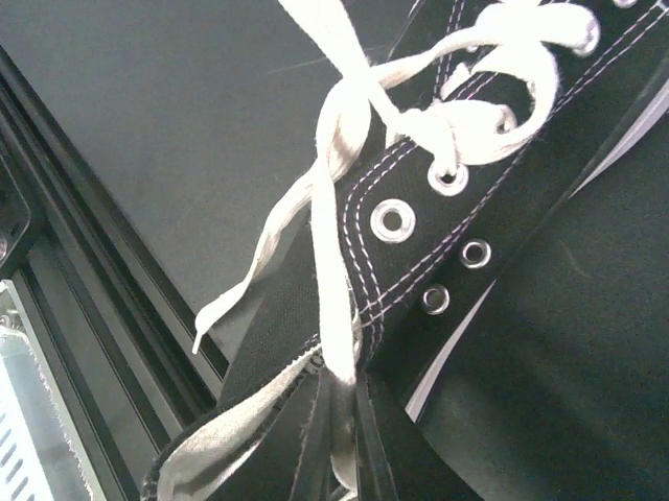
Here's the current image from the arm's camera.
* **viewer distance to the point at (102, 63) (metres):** 0.282
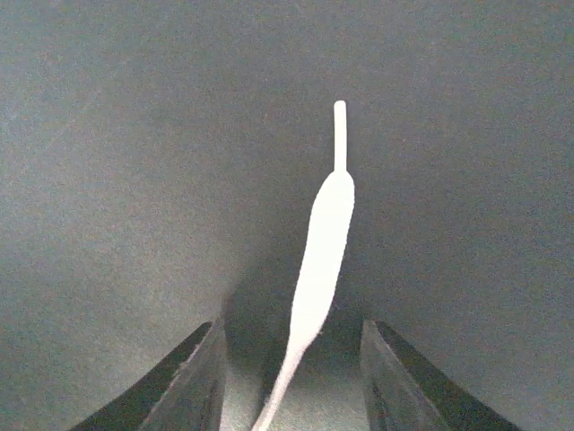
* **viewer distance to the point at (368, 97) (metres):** 0.095
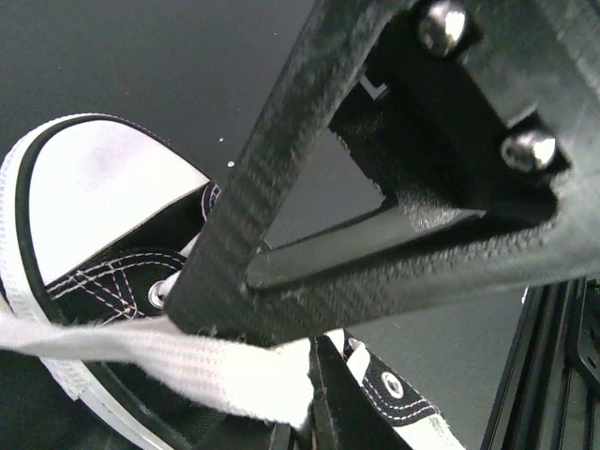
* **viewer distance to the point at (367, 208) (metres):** 0.264
